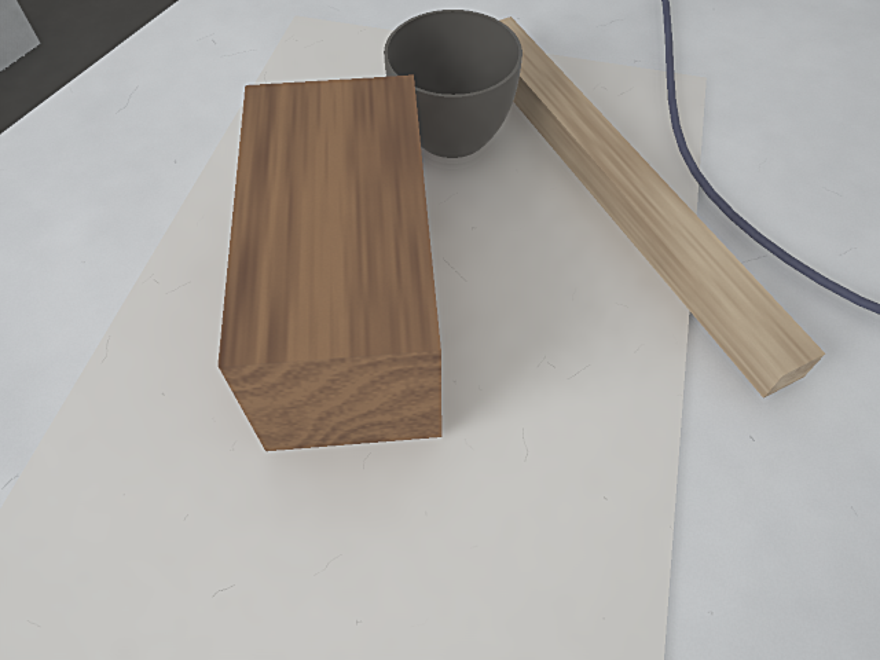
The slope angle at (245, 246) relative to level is 0 deg.
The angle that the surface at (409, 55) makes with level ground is 83 deg.
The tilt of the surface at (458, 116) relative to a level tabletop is 86 deg.
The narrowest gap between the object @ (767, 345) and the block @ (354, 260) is 75 millimeters.
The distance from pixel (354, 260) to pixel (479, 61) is 177 millimeters.
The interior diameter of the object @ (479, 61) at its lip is 62 millimeters.
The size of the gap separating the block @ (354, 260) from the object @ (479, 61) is 13 millimeters.
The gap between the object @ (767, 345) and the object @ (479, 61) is 11 millimeters.
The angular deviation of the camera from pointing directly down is 32 deg.
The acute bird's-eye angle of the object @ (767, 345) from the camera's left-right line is 63 deg.
